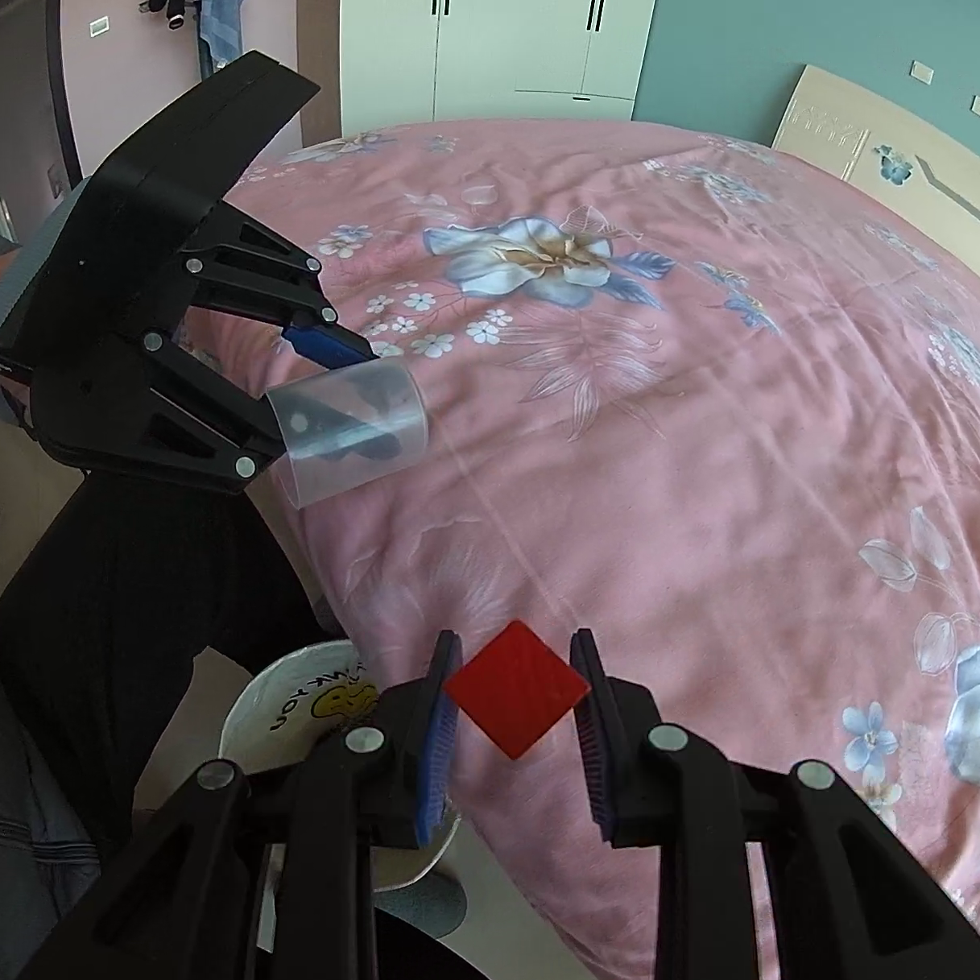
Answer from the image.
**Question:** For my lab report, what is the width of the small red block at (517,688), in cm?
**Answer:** Around 1.9 cm

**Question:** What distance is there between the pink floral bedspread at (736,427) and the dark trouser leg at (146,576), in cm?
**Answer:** Around 48.3 cm

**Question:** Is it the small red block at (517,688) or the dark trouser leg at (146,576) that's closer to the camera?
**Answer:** The small red block

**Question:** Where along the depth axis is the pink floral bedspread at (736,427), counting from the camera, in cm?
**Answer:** Around 32.1 cm

